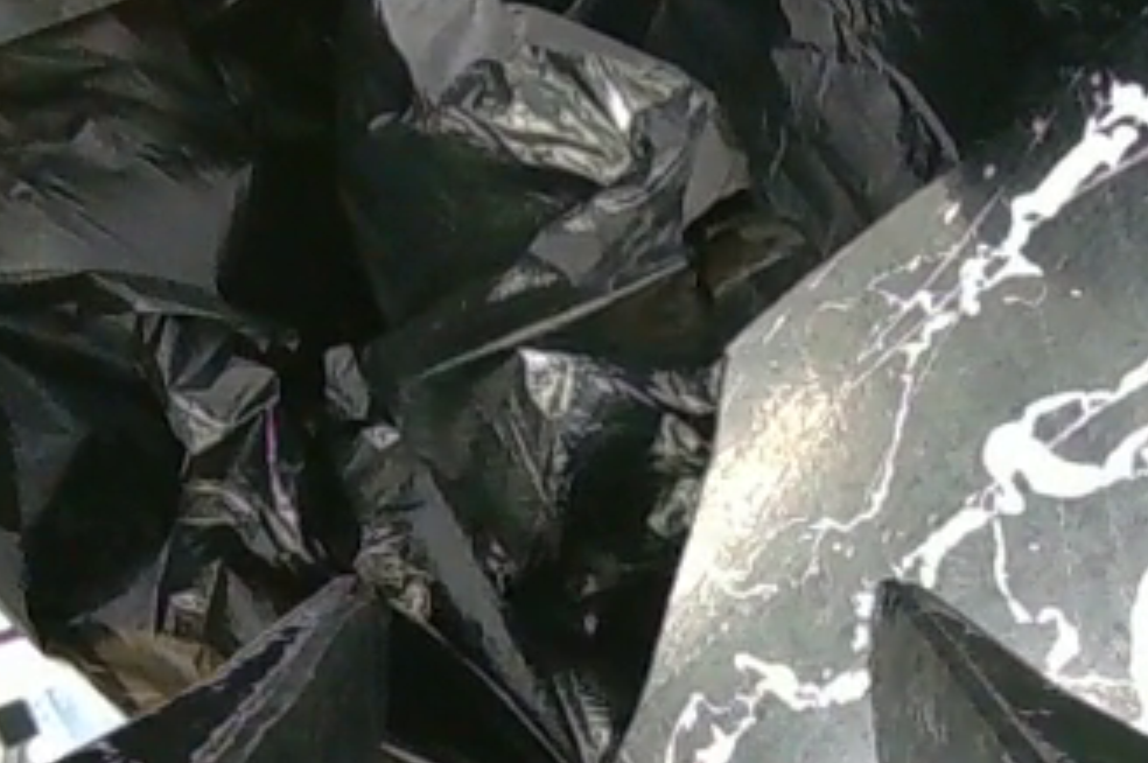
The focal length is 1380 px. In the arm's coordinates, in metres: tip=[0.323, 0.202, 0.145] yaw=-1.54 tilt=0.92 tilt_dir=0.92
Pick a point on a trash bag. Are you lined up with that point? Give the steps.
Trash bag: at (281, 271)
Going straight down, the gripper lands at: (634, 620)
Error right in the image: about -0.050 m
Error up in the image: about 0.033 m
Image right, in the arm's axes = (cos(yaw), sin(yaw)) = (cos(-1.54), sin(-1.54)) = (0.031, -1.000)
Image up, in the arm's axes = (-sin(yaw), cos(yaw)) = (1.000, 0.031)
Move = error right * image right + error up * image up = -0.050 * (0.031, -1.000) + 0.033 * (1.000, 0.031) = (0.031, 0.051) m
New position = tip + move = (0.323, 0.202) + (0.031, 0.051) = (0.354, 0.253) m
Length of the move = sqrt(0.031^2 + 0.051^2) = 0.060 m
Lined up (within 0.02 m)? 0.060 >= 0.02, so no
